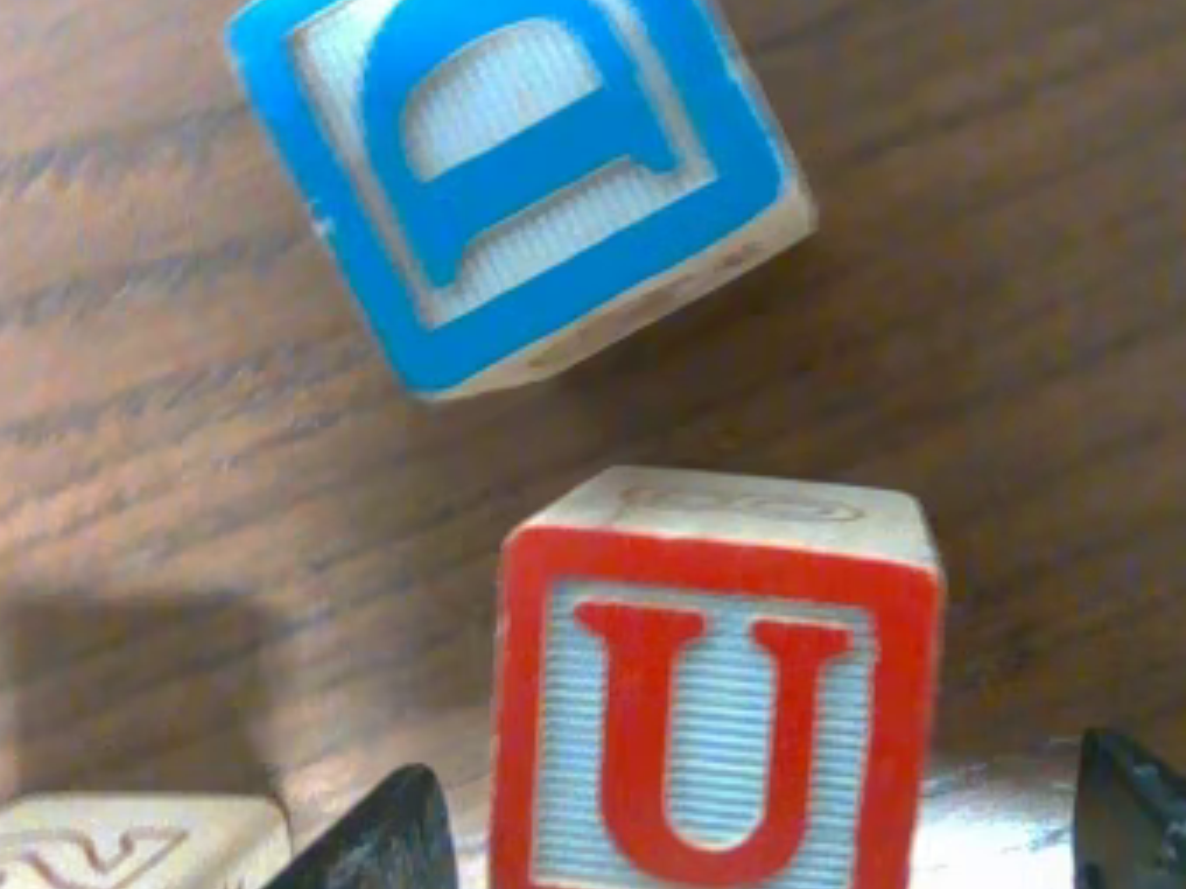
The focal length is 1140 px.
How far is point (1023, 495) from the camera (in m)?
0.104
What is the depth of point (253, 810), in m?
0.113
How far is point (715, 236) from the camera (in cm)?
7.4
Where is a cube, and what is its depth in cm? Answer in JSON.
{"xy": [722, 600], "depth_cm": 7.4}
